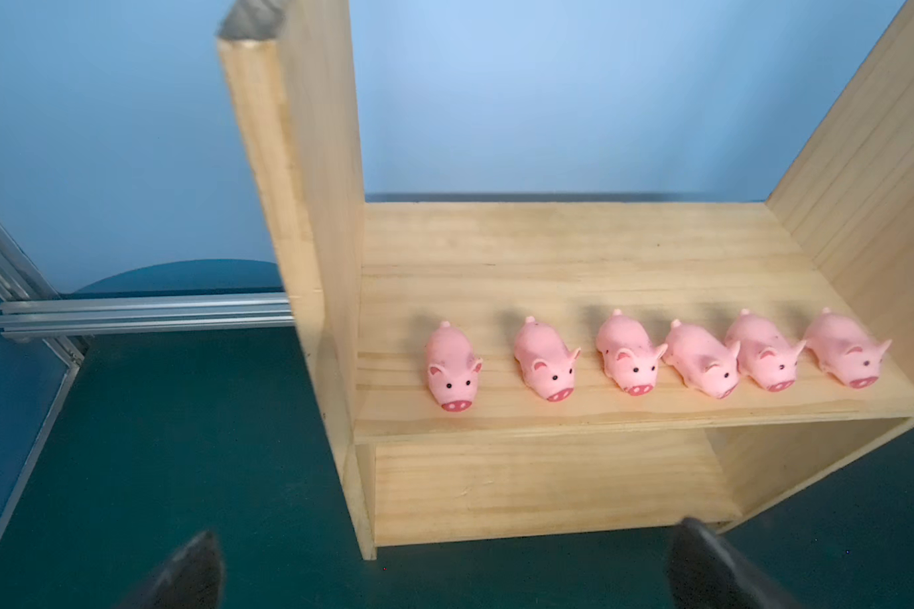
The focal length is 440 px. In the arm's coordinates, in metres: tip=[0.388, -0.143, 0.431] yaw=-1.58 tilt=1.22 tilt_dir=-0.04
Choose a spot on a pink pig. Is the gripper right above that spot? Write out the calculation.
Pink pig: at (850, 356)
Spot straight below the gripper: below the picture
Error right in the picture ~ 0.271 m
Error up in the picture ~ 0.134 m
Picture right, in the arm's axes = (cos(yaw), sin(yaw)) = (cos(-1.58), sin(-1.58)) = (-0.009, -1.000)
Picture up, in the arm's axes = (-sin(yaw), cos(yaw)) = (1.000, -0.009)
Move = error right * picture right + error up * picture up = 0.271 * (-0.009, -1.000) + 0.134 * (1.000, -0.009) = (0.132, -0.272) m
Target = tip + move = (0.388, -0.143) + (0.132, -0.272) = (0.520, -0.415) m
Length of the move = sqrt(0.132**2 + (-0.272)**2) = 0.302 m
Lined up (within 0.02 m)? 0.302 >= 0.02, so no
